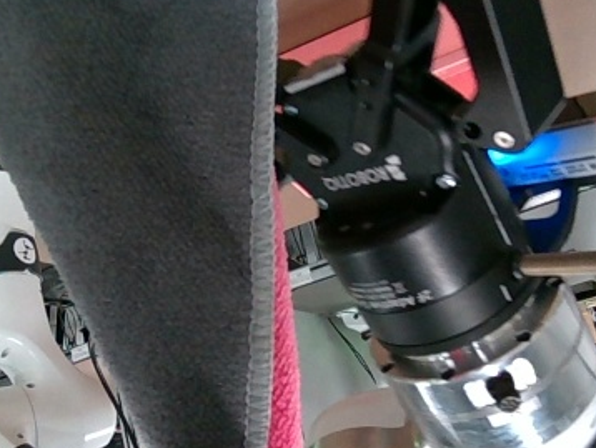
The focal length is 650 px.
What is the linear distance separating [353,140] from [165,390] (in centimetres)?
15.1

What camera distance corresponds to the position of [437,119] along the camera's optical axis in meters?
0.26

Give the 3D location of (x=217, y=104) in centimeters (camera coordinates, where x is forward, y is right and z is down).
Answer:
(16.3, -2.0, -2.9)

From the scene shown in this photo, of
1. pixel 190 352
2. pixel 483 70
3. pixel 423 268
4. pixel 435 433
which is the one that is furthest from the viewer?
pixel 435 433

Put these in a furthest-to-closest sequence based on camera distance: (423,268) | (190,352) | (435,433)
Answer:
1. (435,433)
2. (423,268)
3. (190,352)

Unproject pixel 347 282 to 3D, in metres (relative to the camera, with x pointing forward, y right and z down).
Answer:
(0.300, 0.023, 0.027)

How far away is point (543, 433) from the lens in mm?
297

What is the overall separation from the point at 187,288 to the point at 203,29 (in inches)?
2.54

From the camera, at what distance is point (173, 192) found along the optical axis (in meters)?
0.16

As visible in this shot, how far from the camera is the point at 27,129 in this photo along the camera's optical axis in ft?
0.54

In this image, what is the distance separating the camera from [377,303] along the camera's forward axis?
0.29 meters

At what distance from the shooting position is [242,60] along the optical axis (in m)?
0.16

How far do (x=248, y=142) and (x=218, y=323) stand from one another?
0.04 m

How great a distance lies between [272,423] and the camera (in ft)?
0.53

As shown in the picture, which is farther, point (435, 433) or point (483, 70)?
point (435, 433)

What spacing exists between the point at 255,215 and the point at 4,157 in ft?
0.23

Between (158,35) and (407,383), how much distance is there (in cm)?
20.7

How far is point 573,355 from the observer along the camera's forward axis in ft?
0.97

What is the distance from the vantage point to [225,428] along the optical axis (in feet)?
0.51

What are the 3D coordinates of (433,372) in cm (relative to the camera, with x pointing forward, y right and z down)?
(29.7, 6.3, 6.9)

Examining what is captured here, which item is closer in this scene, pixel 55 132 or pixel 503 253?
pixel 55 132

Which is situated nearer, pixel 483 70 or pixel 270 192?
pixel 270 192

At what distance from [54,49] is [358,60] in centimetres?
12.7
